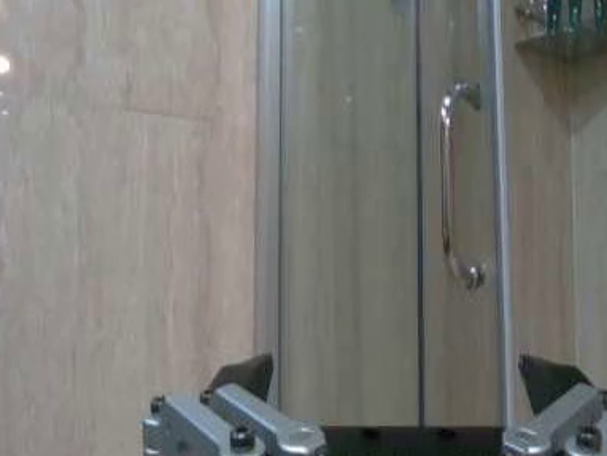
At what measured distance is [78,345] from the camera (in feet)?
2.404

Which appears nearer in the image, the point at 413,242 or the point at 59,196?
the point at 413,242

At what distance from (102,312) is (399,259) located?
1.373 ft

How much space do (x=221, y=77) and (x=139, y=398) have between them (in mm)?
371

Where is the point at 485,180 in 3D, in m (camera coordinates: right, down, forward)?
(0.172, -0.034, 0.469)

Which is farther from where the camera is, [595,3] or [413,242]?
[595,3]

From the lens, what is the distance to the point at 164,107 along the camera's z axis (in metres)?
0.777

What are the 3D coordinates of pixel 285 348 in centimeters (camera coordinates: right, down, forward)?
(-2.5, 13.8, 80.4)

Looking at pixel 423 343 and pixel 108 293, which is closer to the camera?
pixel 423 343

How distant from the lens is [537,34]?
1125 mm

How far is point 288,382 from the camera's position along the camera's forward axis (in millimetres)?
802

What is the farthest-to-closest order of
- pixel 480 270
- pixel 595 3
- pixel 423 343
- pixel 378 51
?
pixel 595 3 → pixel 378 51 → pixel 423 343 → pixel 480 270

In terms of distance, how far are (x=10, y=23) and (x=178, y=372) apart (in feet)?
1.354

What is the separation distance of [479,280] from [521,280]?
0.677m

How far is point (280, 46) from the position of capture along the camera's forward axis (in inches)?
32.64

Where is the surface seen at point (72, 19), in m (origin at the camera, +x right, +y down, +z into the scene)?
(-0.309, -0.212, 0.731)

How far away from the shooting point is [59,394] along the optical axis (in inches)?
28.48

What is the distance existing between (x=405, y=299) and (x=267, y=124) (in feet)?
1.196

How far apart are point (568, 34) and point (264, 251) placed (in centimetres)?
81.2

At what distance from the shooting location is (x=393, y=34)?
1.974 feet

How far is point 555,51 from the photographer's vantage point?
1157mm

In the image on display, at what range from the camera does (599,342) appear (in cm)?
113.6

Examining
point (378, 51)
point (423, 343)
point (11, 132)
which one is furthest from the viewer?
point (11, 132)
